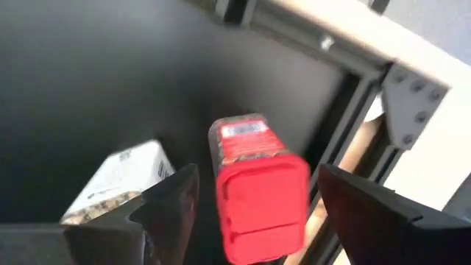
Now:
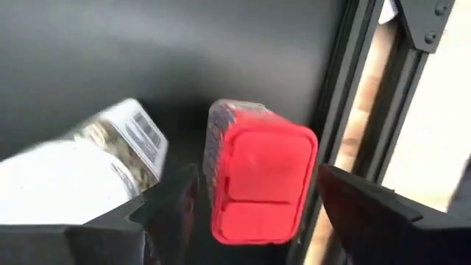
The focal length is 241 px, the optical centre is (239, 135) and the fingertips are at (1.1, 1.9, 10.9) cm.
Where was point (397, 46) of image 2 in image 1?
[379, 136]
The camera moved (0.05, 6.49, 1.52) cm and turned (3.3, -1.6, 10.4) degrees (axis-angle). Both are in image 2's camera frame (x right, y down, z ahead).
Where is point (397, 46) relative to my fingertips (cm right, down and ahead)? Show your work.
In image 1: (379, 136)
Lens distortion: small
Without the rotation = (379, 136) rotated by (-3.3, 1.6, -10.4) degrees = (387, 124)
Disparity in y = 124 - 46 = 78 px
Pixels from centre = 124 - 135 = -11 px
Depth = (focal length * move down - pixels from centre * move ahead) / disparity = (241 * 6.49 - (-11) * 1.52) / 78 = (1564.09 - (-16.72)) / 78 = 1580.81 / 78 = 20.3 cm
Right of the camera: about 13.4 cm
Down from the camera: about -7.7 cm
From the fingertips = (right, down, depth) - fingertips = (13.4, -7.7, 20.3) - (1.1, 1.9, 10.9) = (12.3, -9.6, 9.4) cm
If I closed now, would that point be between the fingertips? no
